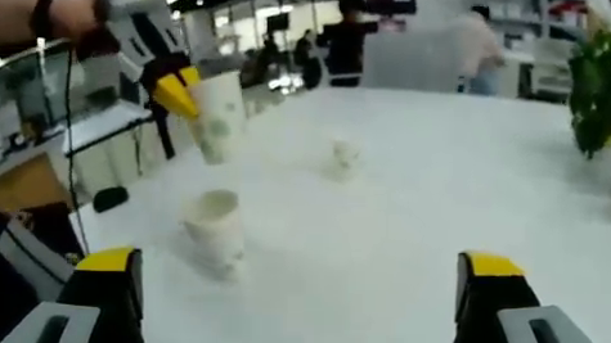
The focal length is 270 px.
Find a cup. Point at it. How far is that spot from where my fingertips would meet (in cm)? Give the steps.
Where the fingertips would meet: pixel (319, 245), depth ≈ 12.8 cm
Cup: pixel (219, 129), depth ≈ 25.6 cm
Forward = object depth − fingertip depth = 25.6 − 12.8 = 12.8 cm
Right of the fingertips ≈ -8.6 cm
Down from the fingertips ≈ -6.0 cm
Straight-line distance = √(forward² + right² + down²) = √(12.8² + (-8.6)² + (-6.0)²) = 16.5 cm
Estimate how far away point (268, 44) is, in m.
5.757
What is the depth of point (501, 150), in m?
0.512
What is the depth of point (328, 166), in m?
0.582
